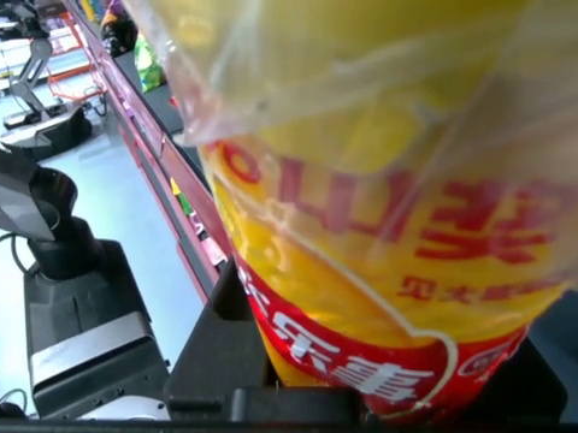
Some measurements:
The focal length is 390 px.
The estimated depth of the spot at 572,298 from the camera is 27.7 centimeters.
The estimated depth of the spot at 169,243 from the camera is 186.3 centimeters.
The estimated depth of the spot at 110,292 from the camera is 57.0 centimeters.
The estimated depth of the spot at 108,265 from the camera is 60.9 centimeters.
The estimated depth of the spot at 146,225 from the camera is 201.7 centimeters.
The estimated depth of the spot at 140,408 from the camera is 45.4 centimeters.
